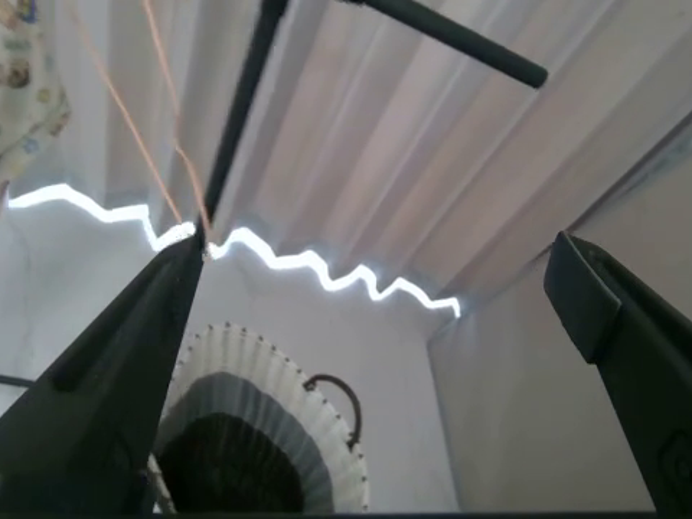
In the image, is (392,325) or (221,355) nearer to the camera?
(221,355)

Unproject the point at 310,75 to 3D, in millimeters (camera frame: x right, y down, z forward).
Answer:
(-76, -397, 1002)

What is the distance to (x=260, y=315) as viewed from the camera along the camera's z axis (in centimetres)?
146.9

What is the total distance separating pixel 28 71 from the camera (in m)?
0.64

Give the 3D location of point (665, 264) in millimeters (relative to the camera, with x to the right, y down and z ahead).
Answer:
(736, 12, 1067)

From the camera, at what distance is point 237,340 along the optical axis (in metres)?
0.98

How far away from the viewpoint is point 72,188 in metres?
1.30

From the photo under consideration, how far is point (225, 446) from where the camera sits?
1.13 m

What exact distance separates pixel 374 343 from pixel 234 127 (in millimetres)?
1179

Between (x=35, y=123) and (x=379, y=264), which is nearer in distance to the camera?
(x=35, y=123)

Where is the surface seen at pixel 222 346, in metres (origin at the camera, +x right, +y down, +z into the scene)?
(-0.261, 0.186, 0.986)

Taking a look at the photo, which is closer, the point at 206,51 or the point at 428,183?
the point at 206,51

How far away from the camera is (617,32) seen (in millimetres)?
866

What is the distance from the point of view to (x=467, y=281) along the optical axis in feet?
5.01

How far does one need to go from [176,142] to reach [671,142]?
1192mm

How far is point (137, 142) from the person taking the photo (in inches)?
45.85

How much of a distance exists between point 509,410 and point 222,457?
80.0cm

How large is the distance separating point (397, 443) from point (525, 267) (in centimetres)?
67.7

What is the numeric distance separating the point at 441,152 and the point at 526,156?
20.5 centimetres

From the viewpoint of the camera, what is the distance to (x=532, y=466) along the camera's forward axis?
120.8 centimetres

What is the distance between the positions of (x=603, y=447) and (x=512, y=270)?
574mm

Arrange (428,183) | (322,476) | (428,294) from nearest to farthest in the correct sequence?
(322,476) → (428,183) → (428,294)

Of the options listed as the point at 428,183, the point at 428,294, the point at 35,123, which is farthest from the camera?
the point at 428,294
